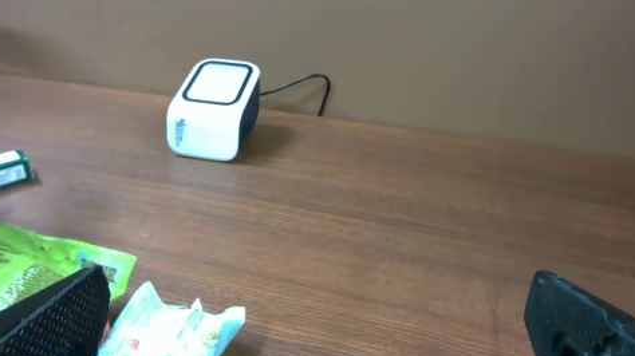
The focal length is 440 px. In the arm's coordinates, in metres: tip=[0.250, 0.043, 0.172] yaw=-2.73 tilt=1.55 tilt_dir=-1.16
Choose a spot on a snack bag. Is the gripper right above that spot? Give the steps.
Snack bag: pixel (168, 339)
Where the gripper would land: below the image
Gap right in the image ≈ -0.080 m
Gap up in the image ≈ 0.106 m
Image right, in the arm's axes = (cos(yaw), sin(yaw)) = (cos(-2.73), sin(-2.73)) = (-0.916, -0.400)
Image up, in the arm's axes = (-sin(yaw), cos(yaw)) = (0.400, -0.916)
Move = gap right × image right + gap up × image up = -0.080 × (-0.916, -0.400) + 0.106 × (0.400, -0.916) = (0.116, -0.065) m
Goal = tip + move = (0.250, 0.043) + (0.116, -0.065) = (0.366, -0.022) m
Length of the move = √(0.116² + (-0.065)²) = 0.133 m
Lined up (within 0.02 m)? 0.133 ≥ 0.02, so no
